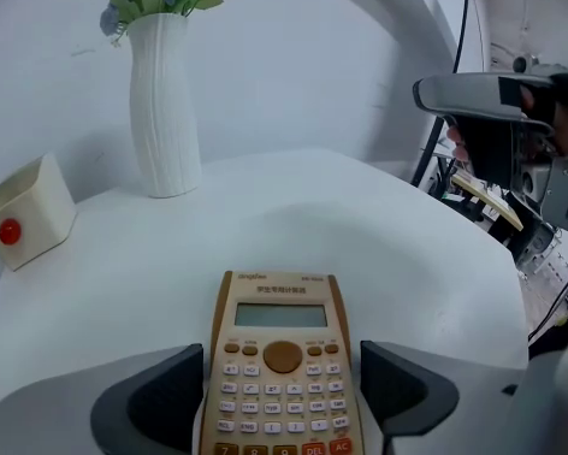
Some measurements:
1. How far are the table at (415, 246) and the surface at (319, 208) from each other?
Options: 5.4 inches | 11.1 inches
5.4 inches
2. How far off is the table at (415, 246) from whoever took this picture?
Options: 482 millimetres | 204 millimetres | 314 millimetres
204 millimetres
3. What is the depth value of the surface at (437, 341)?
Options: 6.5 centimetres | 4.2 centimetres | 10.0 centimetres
10.0 centimetres
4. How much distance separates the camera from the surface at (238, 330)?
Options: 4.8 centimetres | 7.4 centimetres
7.4 centimetres
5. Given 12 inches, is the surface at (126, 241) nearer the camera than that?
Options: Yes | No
Yes
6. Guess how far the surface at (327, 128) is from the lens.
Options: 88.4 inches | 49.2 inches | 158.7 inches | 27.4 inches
27.4 inches
